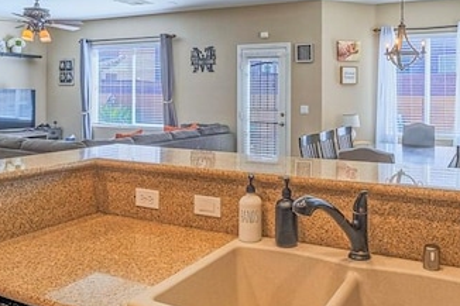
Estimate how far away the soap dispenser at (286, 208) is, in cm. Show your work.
Edge pixels: (286, 177), (286, 248)
Physical span ≈ 22.0 cm
Apparent span = 248 − 177 = 71 px
Focal length ≈ 460 px
Depth = focal length × physical span ÷ apparent span = 460 × 22.0 ÷ 71 = 142.5 cm
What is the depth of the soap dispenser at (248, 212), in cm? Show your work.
Edge pixels: (250, 174), (250, 243)
Physical span ≈ 22.2 cm
Apparent span = 243 − 174 = 69 px
Depth = focal length × physical span ÷ apparent span = 460 × 22.2 ÷ 69 = 148.0 cm
